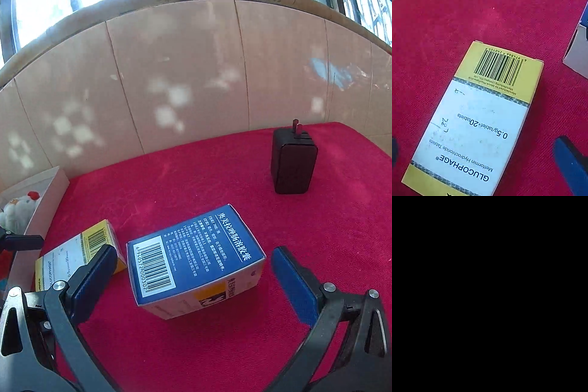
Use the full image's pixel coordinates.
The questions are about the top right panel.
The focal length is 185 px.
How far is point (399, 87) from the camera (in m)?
0.158
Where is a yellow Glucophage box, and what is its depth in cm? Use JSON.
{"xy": [474, 130], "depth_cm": 11.0}
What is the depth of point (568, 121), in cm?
12.4
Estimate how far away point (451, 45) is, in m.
0.169
